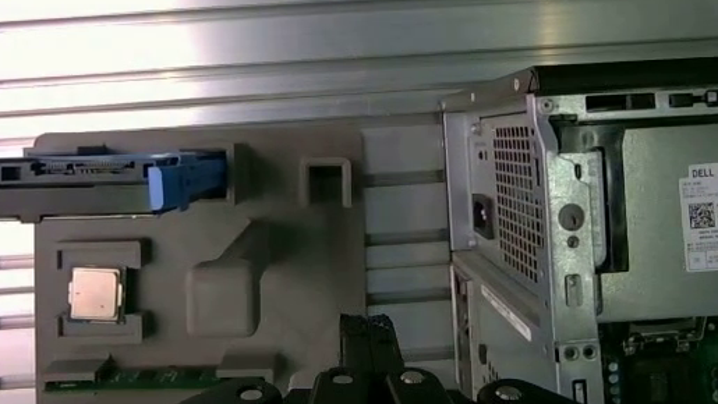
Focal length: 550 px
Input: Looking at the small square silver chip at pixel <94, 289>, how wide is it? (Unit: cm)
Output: Around 3.3cm
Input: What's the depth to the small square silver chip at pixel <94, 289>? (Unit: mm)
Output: Around 346mm
